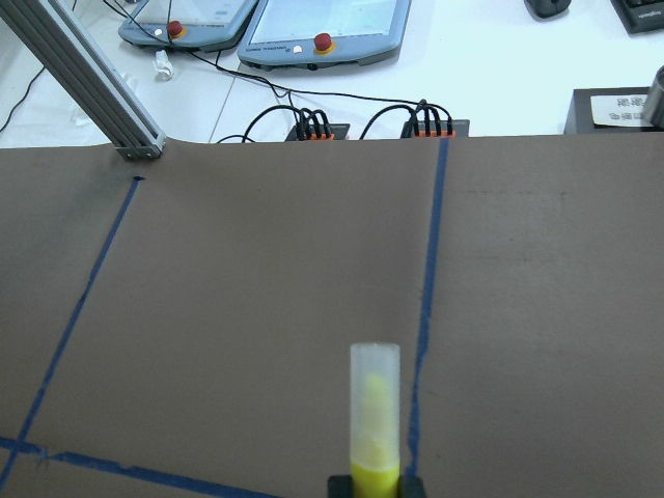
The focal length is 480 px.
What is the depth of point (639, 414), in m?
0.376
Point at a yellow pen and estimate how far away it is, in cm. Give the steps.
Location: (375, 360)
Endpoints: (351, 420), (398, 420)
Size in the image = 398 − 351 = 47 px
Actual size ≈ 1.4 cm
Distance = focal length × actual size / size in the image = 480 × 1.4 / 47 = 14.3 cm
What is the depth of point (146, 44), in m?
0.968
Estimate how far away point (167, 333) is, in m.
0.516
